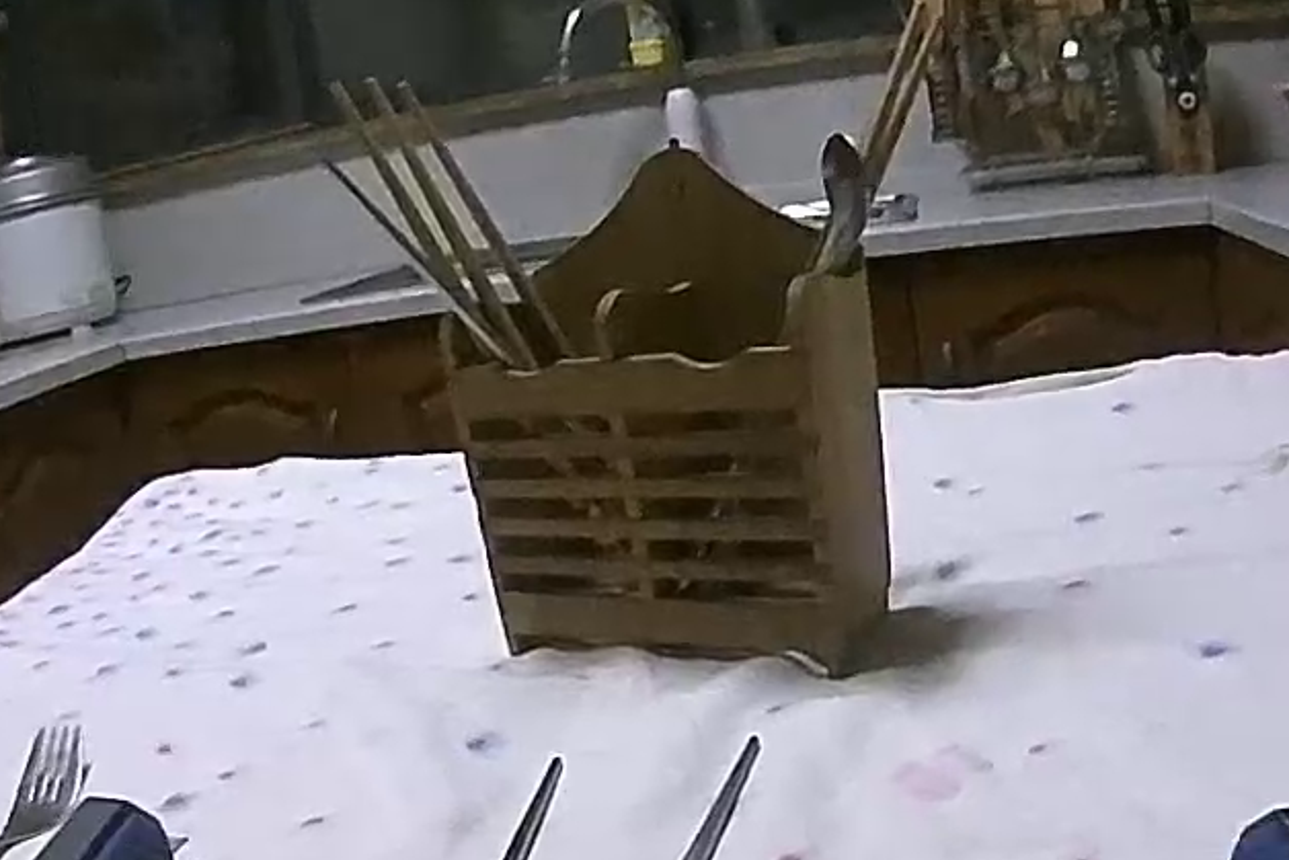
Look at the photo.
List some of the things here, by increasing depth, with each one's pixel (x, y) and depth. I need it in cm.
1. metal spoon: [840, 243]; 44.5 cm
2. brown utensil holder: [711, 483]; 44.5 cm

